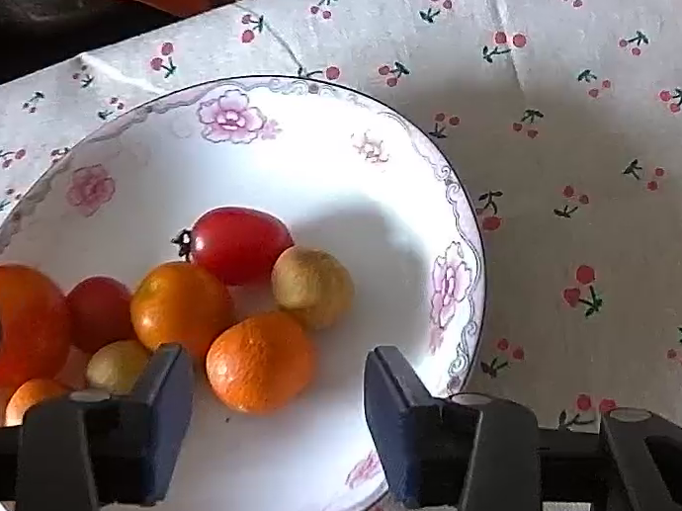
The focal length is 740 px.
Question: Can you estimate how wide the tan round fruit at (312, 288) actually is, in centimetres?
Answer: 2.8

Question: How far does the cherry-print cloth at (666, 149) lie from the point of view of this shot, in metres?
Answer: 0.244

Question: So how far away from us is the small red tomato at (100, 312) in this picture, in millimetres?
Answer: 245

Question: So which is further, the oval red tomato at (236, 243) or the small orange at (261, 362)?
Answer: oval red tomato

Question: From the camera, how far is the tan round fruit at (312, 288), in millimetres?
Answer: 226

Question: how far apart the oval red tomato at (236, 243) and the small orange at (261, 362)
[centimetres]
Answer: 4.7

